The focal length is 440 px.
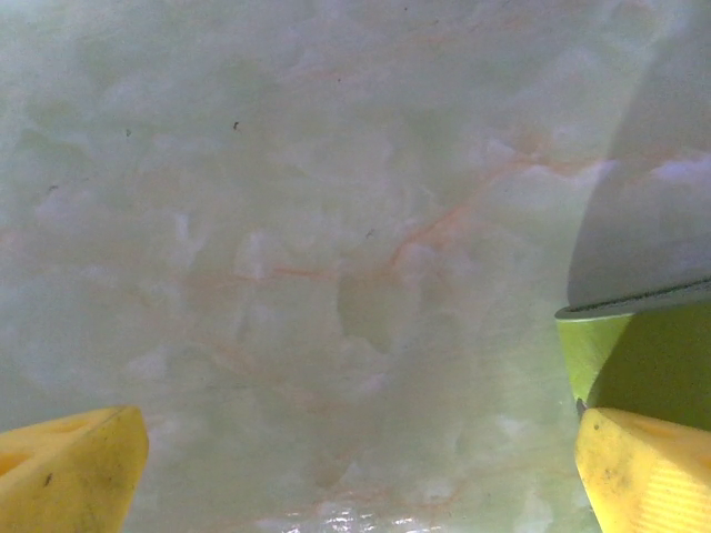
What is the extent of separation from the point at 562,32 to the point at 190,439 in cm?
13.7

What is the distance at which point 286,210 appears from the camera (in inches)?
4.30

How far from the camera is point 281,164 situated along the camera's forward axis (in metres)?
0.11

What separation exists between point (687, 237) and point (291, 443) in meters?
0.11

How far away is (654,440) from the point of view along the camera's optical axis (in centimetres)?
7.2

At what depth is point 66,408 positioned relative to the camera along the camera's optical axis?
4.41 inches

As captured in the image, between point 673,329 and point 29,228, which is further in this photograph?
point 29,228

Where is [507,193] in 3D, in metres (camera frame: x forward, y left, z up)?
(0.106, -0.037, 0.018)

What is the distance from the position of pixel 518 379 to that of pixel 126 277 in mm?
101

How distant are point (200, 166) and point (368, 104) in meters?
0.04

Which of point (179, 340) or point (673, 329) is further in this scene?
point (179, 340)

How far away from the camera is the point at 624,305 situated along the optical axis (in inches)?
3.66

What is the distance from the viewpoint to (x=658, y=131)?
0.10 m

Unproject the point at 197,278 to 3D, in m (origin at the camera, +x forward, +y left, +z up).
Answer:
(0.110, 0.040, -0.003)

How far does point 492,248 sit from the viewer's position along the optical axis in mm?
106

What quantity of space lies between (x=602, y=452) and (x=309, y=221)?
0.08 meters

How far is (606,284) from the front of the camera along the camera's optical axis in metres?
0.10

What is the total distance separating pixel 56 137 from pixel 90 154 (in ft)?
0.04

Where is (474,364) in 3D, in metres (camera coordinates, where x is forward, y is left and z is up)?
(0.106, -0.029, -0.024)

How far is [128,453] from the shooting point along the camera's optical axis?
0.09 m

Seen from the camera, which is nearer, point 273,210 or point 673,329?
point 673,329
